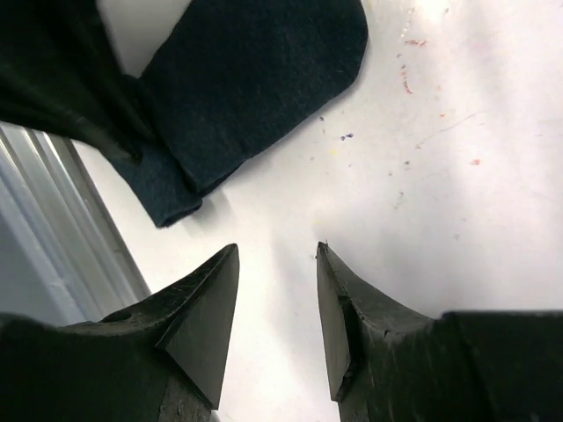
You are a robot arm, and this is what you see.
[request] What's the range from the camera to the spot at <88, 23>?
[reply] ~131 mm
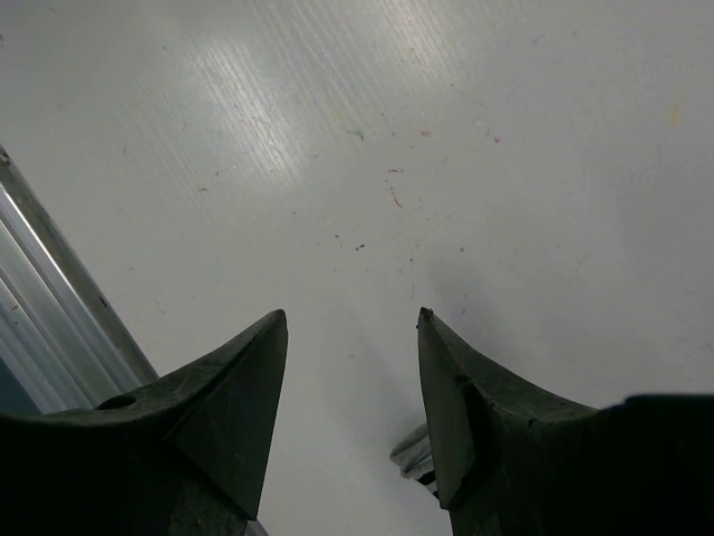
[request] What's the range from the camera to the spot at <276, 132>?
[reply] ~270 mm
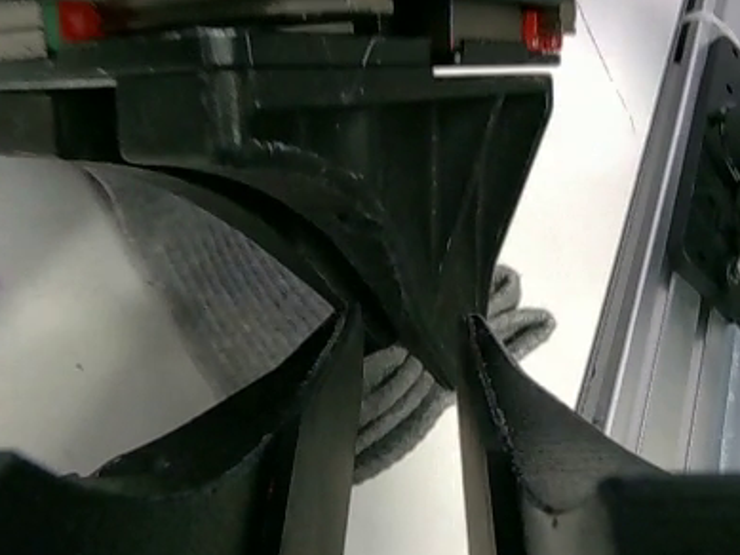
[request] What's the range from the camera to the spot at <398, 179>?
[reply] ~129 mm
